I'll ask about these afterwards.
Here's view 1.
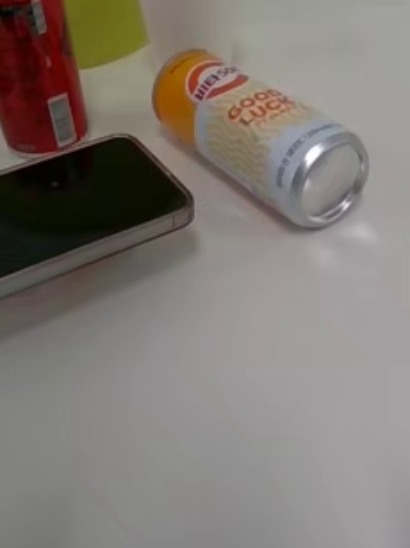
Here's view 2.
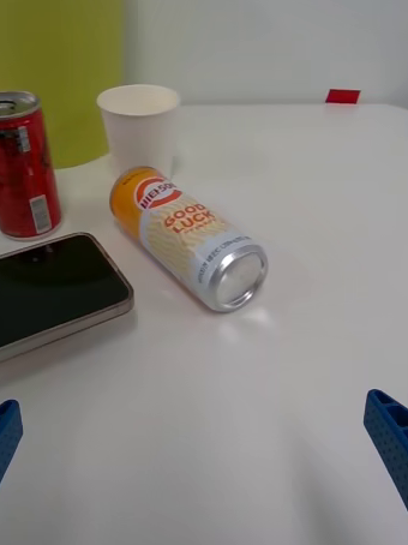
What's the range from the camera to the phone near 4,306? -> About 10.7 inches
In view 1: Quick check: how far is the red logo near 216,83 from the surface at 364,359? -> About 6.9 inches
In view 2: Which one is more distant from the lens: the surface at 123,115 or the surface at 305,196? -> The surface at 305,196
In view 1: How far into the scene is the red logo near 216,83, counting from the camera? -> About 14.8 inches
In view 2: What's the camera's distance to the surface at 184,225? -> About 12.5 inches
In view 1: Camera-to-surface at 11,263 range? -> About 11.8 inches
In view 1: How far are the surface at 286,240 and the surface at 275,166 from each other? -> About 1.6 inches
